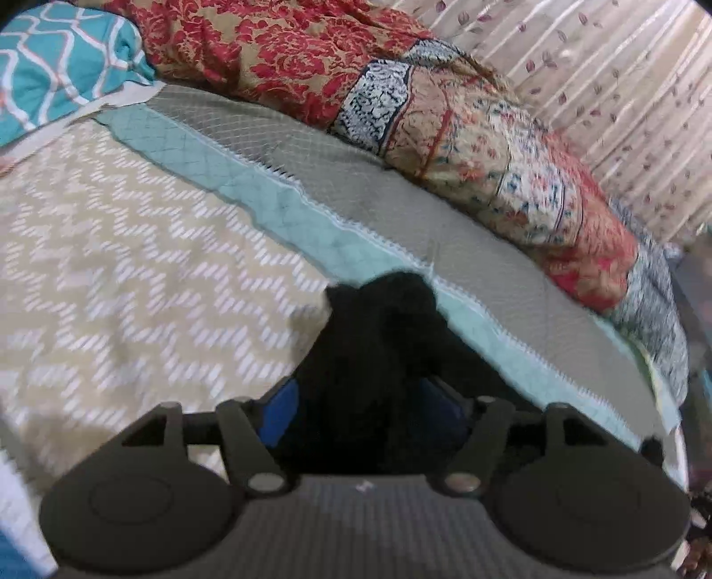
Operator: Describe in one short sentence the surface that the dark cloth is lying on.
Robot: It is lying on a bed with a patterned cover.
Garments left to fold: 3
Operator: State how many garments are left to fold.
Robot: 3 garments
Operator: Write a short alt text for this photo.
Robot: Black gripper over dark crumpled fabric
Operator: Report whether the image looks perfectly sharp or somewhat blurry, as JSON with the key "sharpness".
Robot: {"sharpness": "somewhat blurry"}
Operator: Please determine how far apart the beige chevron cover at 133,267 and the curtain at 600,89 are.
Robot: 1.288 metres
